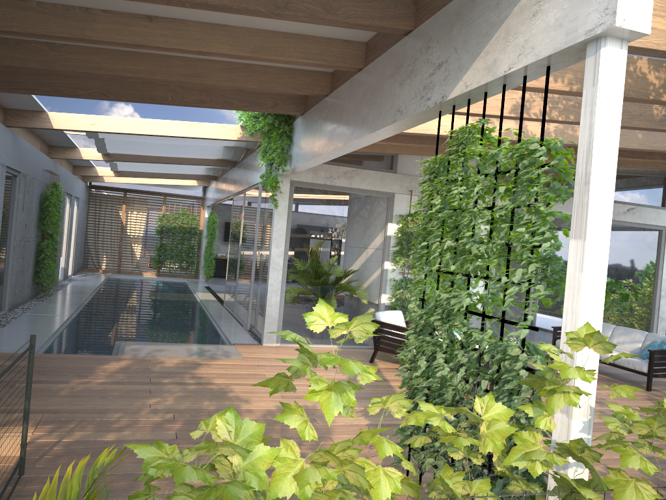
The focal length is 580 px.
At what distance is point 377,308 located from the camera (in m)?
9.76

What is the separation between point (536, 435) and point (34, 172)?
11.5 meters

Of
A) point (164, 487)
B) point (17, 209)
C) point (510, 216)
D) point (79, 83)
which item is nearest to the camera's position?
point (510, 216)

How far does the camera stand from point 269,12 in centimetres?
424

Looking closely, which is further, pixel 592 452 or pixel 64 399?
pixel 64 399

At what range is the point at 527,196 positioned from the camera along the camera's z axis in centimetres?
298

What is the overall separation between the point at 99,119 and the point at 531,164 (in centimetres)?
824

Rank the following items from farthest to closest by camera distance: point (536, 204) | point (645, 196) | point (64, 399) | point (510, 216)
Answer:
point (645, 196)
point (64, 399)
point (510, 216)
point (536, 204)

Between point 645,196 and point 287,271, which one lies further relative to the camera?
point 645,196

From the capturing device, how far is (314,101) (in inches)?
291

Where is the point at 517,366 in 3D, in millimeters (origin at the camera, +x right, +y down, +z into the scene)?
(954, 604, 2985)

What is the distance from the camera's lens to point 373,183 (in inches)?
378

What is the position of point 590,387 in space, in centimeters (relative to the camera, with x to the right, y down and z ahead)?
(117, 63, 262)

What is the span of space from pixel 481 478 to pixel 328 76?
4.92 meters

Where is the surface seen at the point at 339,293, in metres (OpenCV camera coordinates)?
(0.11, 0.73, 9.55)

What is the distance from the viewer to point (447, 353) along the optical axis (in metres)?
3.78

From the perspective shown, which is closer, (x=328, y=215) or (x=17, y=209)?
(x=328, y=215)

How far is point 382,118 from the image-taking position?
5.01 metres

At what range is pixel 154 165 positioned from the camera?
15.0 metres

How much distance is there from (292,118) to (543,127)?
5681mm

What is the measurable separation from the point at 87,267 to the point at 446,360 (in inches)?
844

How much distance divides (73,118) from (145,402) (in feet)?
18.9

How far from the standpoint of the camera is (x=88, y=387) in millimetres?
5908
